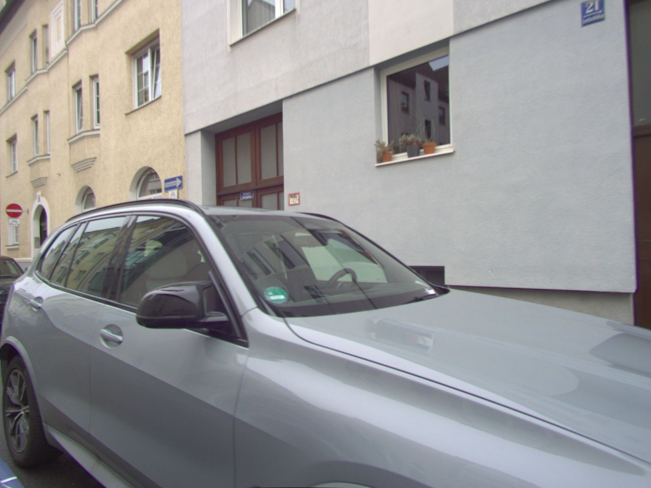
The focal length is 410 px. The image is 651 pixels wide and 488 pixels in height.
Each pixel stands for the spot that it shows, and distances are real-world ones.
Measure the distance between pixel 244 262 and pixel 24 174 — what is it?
18326 millimetres

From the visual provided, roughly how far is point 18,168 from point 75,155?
6988 millimetres

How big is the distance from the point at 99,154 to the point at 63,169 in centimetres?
297

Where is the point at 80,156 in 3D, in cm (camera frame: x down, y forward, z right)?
(-267, 1218, -783)

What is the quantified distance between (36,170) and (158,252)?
1623 cm

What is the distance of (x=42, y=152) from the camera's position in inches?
572

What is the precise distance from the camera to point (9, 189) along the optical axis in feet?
57.7

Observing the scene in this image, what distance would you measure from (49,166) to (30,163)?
1265mm

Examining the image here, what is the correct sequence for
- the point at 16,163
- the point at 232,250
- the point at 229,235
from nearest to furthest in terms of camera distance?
the point at 229,235 < the point at 232,250 < the point at 16,163

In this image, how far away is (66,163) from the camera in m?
13.3

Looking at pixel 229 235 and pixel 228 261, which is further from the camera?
pixel 228 261

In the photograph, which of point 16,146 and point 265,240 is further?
point 16,146

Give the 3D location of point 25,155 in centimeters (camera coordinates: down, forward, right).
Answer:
(-362, 1610, -1280)

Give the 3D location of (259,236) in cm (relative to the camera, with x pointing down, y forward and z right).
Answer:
(-3, 187, -33)

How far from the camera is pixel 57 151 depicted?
13.8 m

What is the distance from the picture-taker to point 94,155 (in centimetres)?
1182

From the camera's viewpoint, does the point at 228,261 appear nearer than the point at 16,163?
Yes

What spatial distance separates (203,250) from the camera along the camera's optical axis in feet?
8.13

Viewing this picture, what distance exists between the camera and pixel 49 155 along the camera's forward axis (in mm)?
14359

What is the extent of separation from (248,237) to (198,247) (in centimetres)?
71

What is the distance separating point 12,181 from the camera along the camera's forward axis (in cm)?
1722

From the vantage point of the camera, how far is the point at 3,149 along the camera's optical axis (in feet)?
59.8

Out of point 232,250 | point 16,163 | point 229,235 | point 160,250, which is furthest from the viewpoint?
point 16,163
